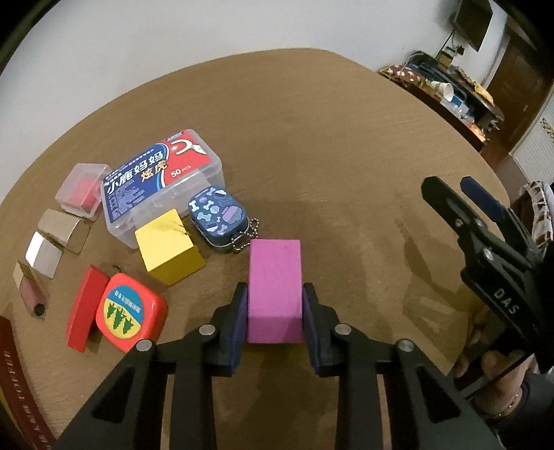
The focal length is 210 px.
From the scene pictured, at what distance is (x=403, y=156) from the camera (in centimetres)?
19.2

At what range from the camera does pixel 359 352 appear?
0.200ft

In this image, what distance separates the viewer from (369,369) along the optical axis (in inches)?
2.07

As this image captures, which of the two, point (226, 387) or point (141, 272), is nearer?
point (226, 387)

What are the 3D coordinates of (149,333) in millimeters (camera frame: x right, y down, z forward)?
(-70, 54, 95)

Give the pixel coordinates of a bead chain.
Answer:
(252, 230)

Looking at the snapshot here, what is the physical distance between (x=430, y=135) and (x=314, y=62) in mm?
265

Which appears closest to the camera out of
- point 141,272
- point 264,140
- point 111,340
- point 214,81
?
point 111,340

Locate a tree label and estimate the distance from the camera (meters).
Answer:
(130, 313), 0.096 meters

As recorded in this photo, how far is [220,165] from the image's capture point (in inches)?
5.15

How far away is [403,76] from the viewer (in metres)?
0.463

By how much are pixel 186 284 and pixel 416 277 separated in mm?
160

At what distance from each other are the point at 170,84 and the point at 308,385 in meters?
0.409

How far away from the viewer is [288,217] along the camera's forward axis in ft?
0.486

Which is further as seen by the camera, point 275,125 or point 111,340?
point 275,125

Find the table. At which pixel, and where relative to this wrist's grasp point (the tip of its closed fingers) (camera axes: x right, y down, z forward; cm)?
(329,114), offset (6.3, -17.6, 8.3)

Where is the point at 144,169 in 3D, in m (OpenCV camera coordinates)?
(-0.090, -0.047, 0.123)

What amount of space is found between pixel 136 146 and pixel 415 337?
30.3 centimetres

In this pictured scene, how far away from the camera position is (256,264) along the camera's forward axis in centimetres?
11.1

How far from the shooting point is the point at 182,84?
9.77 inches
